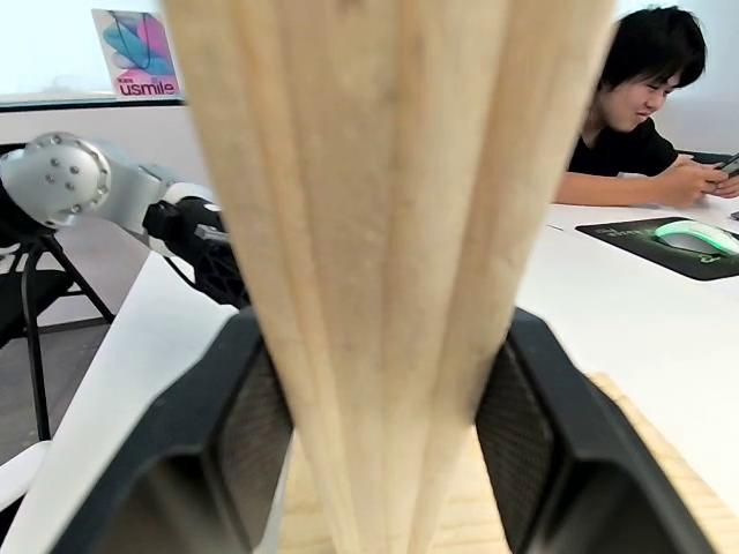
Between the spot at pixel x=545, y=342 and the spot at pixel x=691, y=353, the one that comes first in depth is the spot at pixel x=545, y=342.
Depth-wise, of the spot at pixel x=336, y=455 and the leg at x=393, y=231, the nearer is the leg at x=393, y=231.
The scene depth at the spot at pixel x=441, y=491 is 95 millimetres.
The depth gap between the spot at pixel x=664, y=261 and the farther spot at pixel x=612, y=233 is 100 millimetres.
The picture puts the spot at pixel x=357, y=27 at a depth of 40 millimetres.
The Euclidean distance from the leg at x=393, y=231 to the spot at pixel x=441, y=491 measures 77 millimetres.
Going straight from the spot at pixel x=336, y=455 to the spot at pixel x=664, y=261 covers 553 millimetres.
